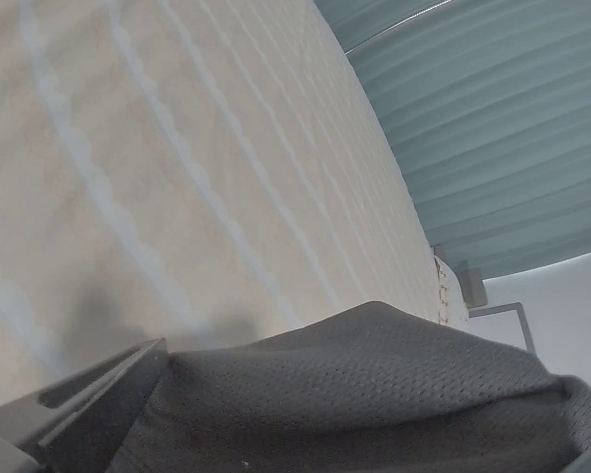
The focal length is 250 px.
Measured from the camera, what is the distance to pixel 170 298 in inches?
5.84

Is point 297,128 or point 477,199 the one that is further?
point 477,199

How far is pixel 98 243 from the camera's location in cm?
11.9

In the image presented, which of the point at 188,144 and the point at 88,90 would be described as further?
the point at 188,144

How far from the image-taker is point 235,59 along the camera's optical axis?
264 mm

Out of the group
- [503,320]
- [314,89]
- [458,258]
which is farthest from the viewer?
[458,258]

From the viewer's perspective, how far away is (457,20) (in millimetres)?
883

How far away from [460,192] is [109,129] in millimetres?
1664

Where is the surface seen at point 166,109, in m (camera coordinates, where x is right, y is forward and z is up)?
(-0.103, 0.173, 0.102)

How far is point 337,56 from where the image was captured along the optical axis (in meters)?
0.77

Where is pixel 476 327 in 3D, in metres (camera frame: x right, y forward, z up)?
(1.058, 1.252, -0.538)

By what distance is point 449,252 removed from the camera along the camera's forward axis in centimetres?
157.6

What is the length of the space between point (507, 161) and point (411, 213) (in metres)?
0.77

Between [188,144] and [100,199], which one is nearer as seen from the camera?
[100,199]

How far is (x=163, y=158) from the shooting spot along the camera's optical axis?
6.50 inches

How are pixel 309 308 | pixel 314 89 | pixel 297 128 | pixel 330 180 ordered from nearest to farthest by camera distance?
pixel 309 308, pixel 297 128, pixel 330 180, pixel 314 89

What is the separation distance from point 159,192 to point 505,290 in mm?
1934

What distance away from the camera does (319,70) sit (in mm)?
536

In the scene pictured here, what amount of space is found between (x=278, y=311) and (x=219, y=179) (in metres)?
0.13

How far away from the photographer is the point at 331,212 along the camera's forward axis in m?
0.37

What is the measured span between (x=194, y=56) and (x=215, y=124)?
0.08m

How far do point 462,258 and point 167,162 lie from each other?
1.88m

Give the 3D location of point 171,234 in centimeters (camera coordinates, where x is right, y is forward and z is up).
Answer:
(-8.4, 16.0, 0.1)
